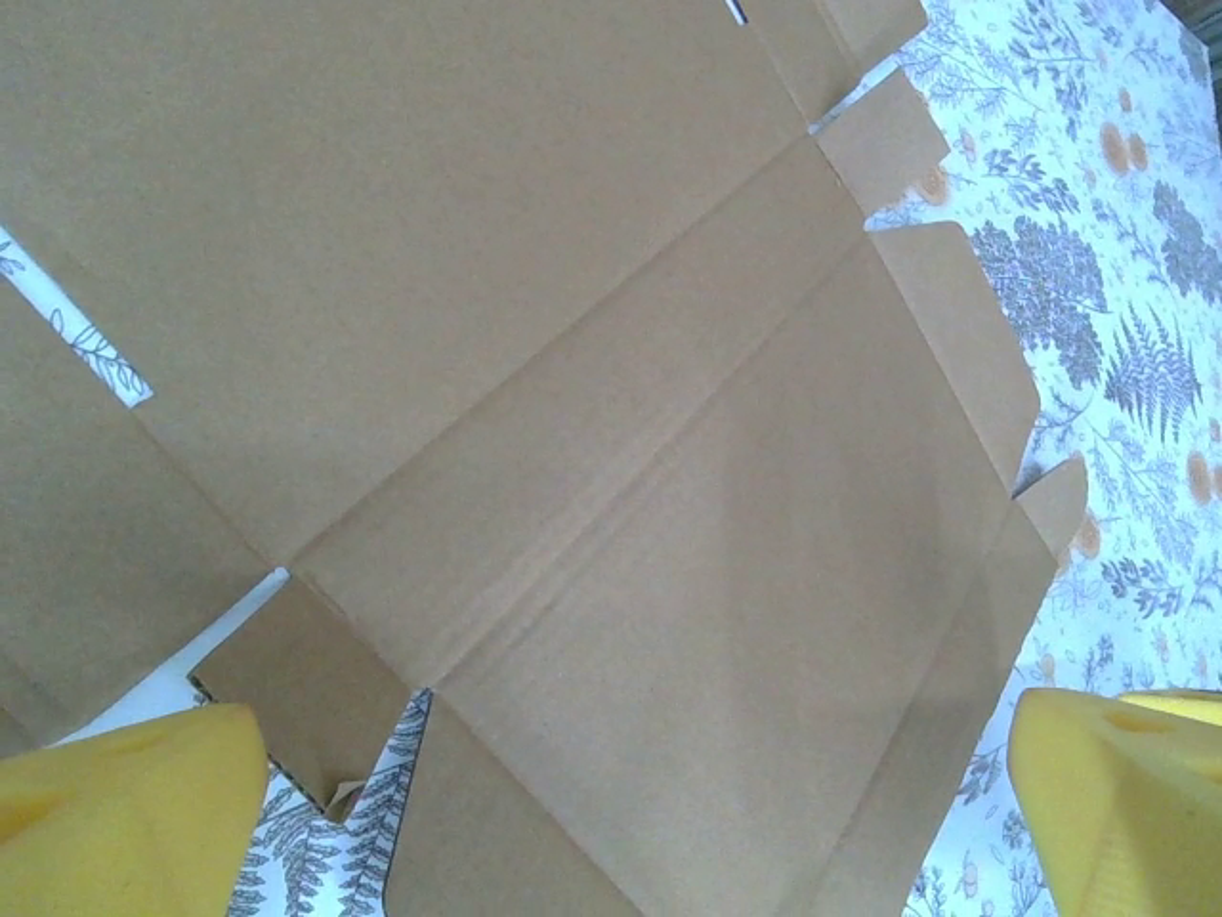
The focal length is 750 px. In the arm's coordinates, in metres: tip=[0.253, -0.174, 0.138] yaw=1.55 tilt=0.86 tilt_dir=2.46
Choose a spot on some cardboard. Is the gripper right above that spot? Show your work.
Cardboard: at (510, 314)
Where the gripper would land: (357, 667)
Error right in the picture ≈ 0.041 m
Error up in the picture ≈ 0.105 m
Picture right, in the arm's axes = (cos(yaw), sin(yaw)) = (cos(1.55), sin(1.55)) = (0.021, 1.000)
Picture up, in the arm's axes = (-sin(yaw), cos(yaw)) = (-1.000, 0.021)
Move = error right × picture right + error up × picture up = 0.041 × (0.021, 1.000) + 0.105 × (-1.000, 0.021) = (-0.104, 0.043) m
New position = tip + move = (0.253, -0.174) + (-0.104, 0.043) = (0.149, -0.131) m
Distance to move = √((-0.104)² + 0.043²) = 0.113 m
Lined up (within 0.02 m)? 0.113 ≥ 0.02, so no
